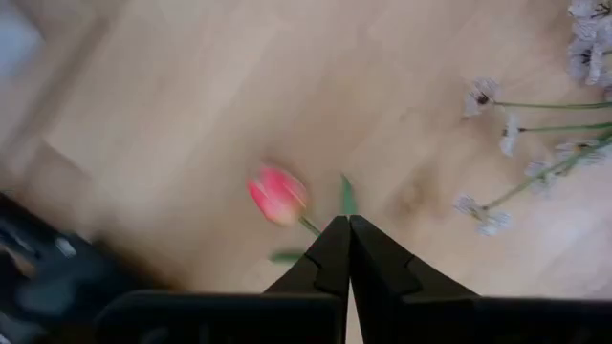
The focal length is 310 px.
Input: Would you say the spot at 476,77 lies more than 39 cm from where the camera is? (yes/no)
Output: no
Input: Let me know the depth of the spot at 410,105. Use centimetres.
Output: The camera is 23.0 cm from the spot at 410,105.
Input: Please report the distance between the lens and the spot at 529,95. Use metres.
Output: That's 0.229 m.
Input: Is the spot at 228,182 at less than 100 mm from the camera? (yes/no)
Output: no
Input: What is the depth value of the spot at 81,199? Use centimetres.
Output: It's 24.2 cm away.
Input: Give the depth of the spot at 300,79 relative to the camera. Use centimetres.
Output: 22.5 cm.
